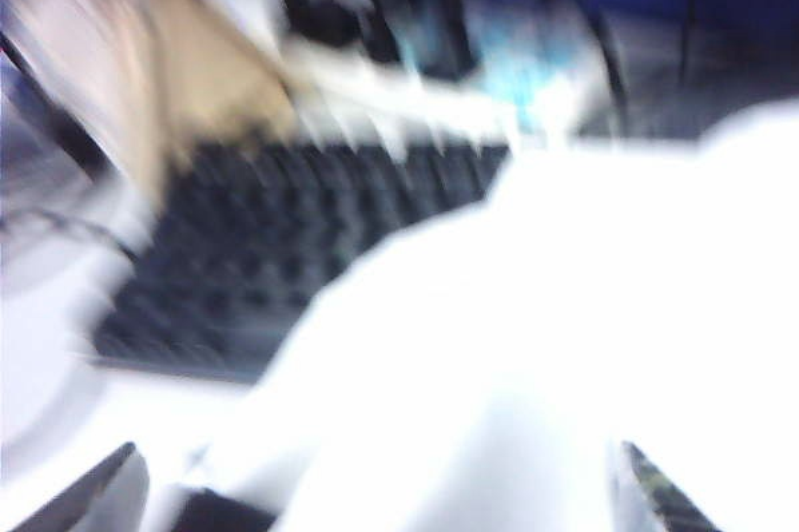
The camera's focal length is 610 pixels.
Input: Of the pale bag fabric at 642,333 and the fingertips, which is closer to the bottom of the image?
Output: the fingertips
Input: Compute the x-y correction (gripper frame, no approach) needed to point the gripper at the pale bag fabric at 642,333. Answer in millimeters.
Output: 64 to the right and 35 down
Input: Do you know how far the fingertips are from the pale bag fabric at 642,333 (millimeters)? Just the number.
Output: 97
